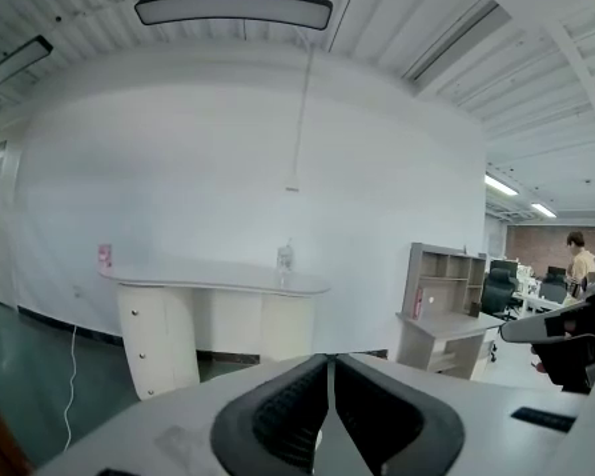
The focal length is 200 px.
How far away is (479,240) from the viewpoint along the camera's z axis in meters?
1.52

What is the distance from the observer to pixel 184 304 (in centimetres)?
91.0

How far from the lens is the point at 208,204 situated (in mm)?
1273

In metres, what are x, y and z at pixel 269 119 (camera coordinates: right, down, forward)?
(-0.206, -0.817, 1.308)

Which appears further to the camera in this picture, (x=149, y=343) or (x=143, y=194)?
(x=143, y=194)

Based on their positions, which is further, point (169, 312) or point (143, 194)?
point (143, 194)

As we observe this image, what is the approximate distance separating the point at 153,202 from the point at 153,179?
6.02 inches

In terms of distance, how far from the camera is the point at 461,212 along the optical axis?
1483mm

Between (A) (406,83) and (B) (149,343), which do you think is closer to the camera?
(B) (149,343)

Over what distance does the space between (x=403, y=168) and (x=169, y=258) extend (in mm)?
1809

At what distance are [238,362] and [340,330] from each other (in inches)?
31.13

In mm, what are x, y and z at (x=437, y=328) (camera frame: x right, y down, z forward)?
(957, 621, 1100)

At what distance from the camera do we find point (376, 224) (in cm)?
139.1

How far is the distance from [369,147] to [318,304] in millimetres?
1212

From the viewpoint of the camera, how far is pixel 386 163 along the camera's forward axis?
1.40 m

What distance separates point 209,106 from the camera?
126.2 cm

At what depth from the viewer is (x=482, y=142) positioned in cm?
152.1

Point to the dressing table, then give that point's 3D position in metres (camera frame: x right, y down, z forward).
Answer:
(216,280), at (-0.354, 0.179, 0.842)
